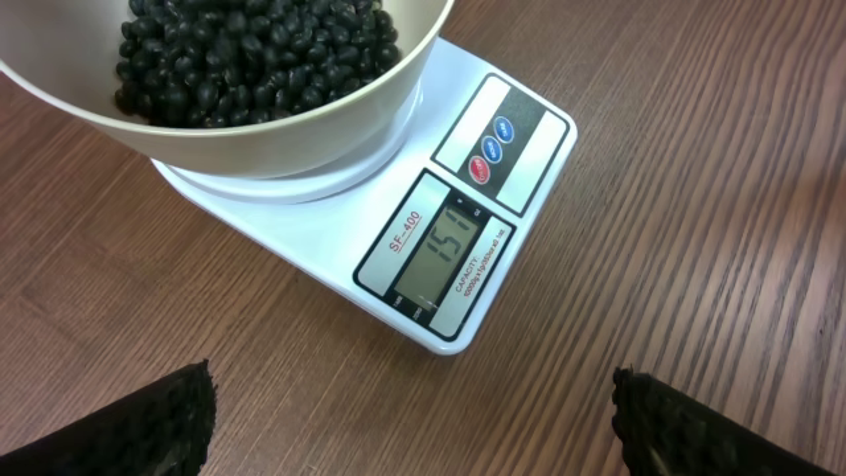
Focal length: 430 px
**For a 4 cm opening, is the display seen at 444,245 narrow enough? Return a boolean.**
true

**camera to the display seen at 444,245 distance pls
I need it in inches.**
It's 8.2 in away.

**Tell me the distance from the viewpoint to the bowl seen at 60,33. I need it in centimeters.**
It's roughly 16.7 cm from the lens.

